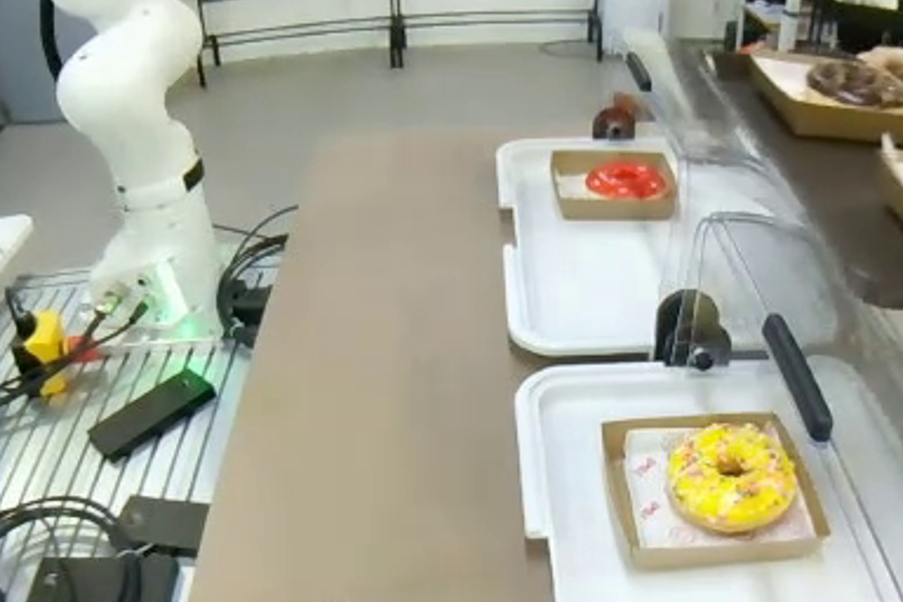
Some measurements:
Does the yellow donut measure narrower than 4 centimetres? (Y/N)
N
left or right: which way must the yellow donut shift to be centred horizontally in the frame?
Left
